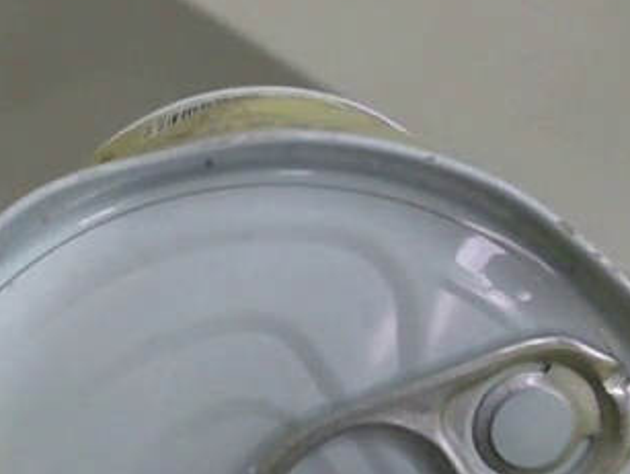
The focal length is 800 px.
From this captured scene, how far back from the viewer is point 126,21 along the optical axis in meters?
0.204

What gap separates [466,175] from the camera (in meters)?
0.067

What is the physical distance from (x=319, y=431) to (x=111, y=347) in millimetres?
19

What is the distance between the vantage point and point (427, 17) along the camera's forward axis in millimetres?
194

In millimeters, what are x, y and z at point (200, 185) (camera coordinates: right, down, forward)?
(-10, -4, 67)

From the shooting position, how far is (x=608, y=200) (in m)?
0.178

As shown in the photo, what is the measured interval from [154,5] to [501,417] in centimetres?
15.3

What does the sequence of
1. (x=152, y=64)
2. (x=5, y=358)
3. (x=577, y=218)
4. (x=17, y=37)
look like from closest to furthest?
1. (x=5, y=358)
2. (x=577, y=218)
3. (x=152, y=64)
4. (x=17, y=37)

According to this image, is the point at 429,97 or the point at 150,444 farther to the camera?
the point at 429,97

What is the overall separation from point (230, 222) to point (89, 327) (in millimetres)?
15

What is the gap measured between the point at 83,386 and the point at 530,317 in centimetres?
3.8

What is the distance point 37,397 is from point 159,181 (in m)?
0.021

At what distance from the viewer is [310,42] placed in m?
0.184

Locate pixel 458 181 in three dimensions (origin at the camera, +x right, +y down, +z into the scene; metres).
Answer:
(0.012, -0.005, 0.067)

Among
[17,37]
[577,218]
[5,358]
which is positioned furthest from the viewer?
[17,37]

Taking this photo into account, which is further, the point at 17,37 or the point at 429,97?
the point at 17,37

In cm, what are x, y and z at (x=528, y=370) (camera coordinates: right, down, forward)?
(1.8, 1.1, 6.8)

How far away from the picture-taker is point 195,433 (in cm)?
6.8

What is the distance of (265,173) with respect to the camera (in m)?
0.067

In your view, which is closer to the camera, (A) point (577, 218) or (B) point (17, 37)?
(A) point (577, 218)

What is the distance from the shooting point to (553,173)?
178 millimetres

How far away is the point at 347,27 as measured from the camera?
188mm

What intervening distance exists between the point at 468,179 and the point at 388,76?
120mm
